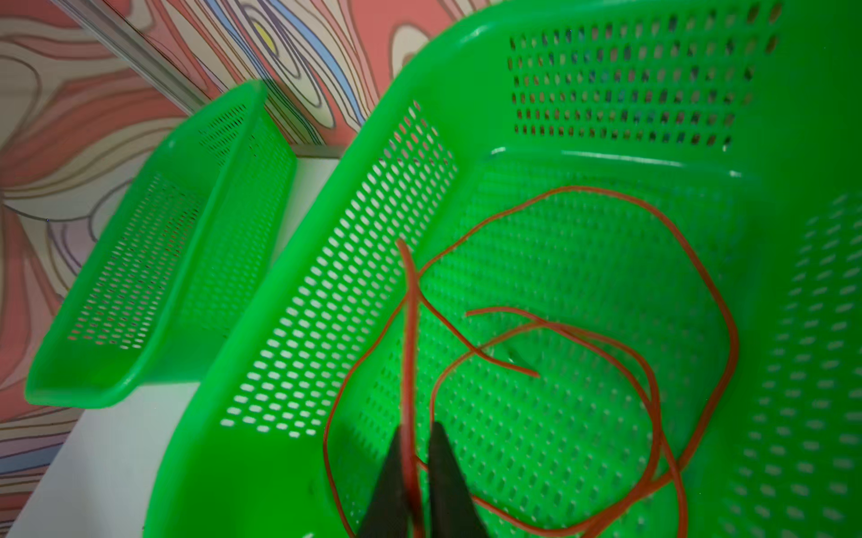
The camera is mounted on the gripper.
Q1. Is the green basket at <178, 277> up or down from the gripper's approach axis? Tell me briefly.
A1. Move down.

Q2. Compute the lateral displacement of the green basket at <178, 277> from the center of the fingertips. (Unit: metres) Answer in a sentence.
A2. The arm's lateral step to align the jaws with the green basket at <178, 277> is 0.206 m to the left.

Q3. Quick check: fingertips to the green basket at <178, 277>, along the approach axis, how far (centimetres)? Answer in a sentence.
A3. Moving straight along its axis, the tool tip reaches the level of the green basket at <178, 277> after 16.4 cm.

